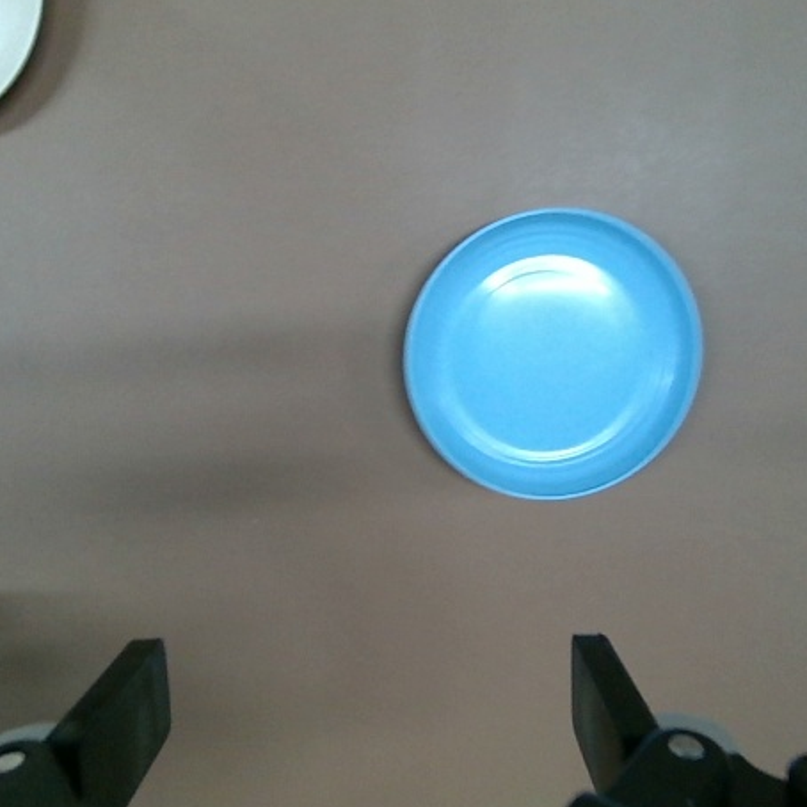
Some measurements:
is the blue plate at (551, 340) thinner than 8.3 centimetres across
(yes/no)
No
